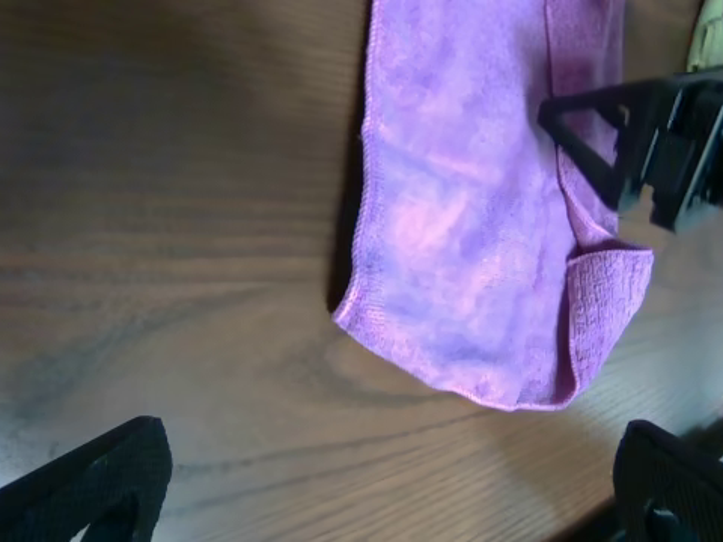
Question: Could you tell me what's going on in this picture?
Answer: A purple cloth with a folded edge lies on a brown wood-grain surface, with black gripper parts reaching in from the right and the lower corners.

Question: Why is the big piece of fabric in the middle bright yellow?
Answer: It isn't yellow; the fabric is purple.

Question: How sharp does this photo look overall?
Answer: Somewhat soft and blurry

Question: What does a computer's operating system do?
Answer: It manages the hardware and lets programs run and share the computer's resources.

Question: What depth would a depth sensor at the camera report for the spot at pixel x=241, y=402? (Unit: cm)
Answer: about 21 cm

